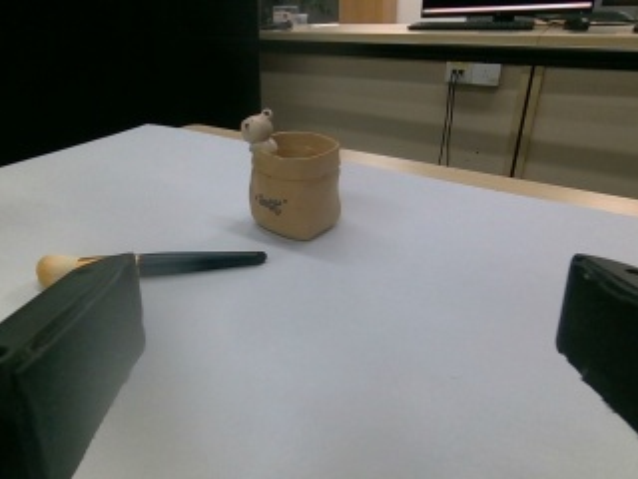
> what's the gap in depth from point (162, 76) to point (327, 120)
by 0.62 m
> what's the real distance point (327, 120) to point (605, 166)
They're about 0.99 m apart.
> Report the depth value at point (341, 88).
1.69 m or so.
> Please verify whether the lens is less than 0.9 m from point (605, 166). Return a boolean.
False
> From where this photo was taken, how far away is point (497, 454)?
0.20 m from the camera.
> Which is the more faraway one, point (154, 388) or point (228, 112)?
Point (228, 112) is the farther one.
> need distance point (154, 388) to point (497, 454)
Somewhere around 0.18 m.
> In the actual world, point (341, 88) is how far from point (228, 112)?
Straight line: 0.50 m.
